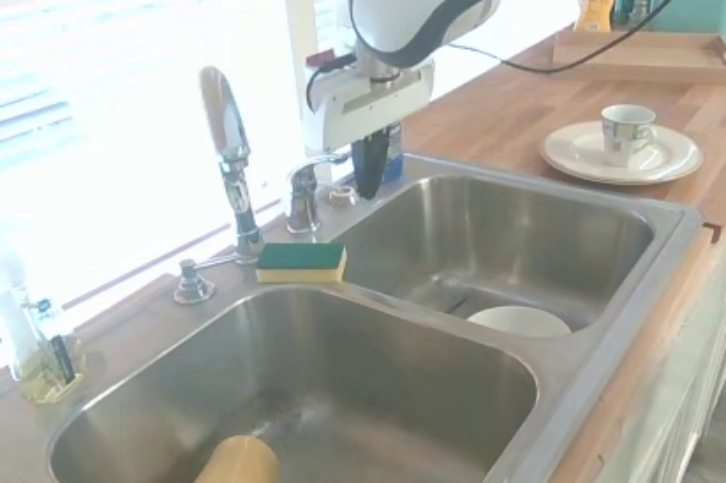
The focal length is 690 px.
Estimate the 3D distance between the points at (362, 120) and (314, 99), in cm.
7.3
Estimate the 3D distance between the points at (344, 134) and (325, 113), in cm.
4.5
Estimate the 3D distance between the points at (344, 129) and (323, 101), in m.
0.050
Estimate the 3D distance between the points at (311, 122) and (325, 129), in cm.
1.8
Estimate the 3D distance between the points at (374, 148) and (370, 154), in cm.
0.8
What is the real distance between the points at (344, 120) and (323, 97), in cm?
4.3
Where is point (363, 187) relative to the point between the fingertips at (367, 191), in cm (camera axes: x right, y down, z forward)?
-0.3, -0.2, -1.4
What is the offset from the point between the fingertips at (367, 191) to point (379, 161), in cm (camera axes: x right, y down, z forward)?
1.8, -3.3, -2.8
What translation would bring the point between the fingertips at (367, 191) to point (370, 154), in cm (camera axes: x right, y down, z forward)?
0.9, -3.8, -4.9
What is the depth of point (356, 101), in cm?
77.2
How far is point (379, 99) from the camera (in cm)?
80.0
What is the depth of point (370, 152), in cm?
84.3
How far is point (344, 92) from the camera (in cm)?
74.5
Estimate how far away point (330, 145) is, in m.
0.765
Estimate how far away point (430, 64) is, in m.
0.838
